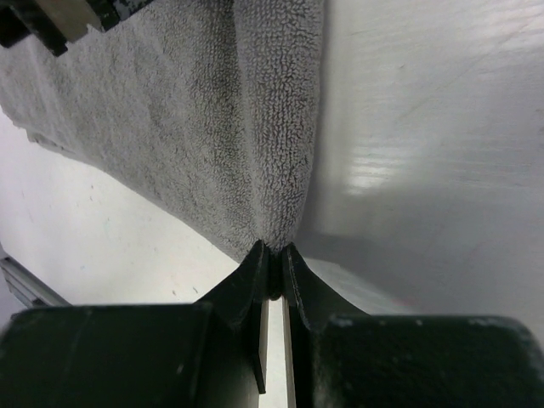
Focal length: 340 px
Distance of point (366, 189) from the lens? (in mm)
131 millimetres

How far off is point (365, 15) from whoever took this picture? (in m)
0.112 metres

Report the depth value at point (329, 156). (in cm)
13.7 centimetres

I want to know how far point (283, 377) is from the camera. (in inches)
8.0 inches

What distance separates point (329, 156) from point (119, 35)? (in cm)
13.7 centimetres

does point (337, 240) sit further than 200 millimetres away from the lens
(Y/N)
N

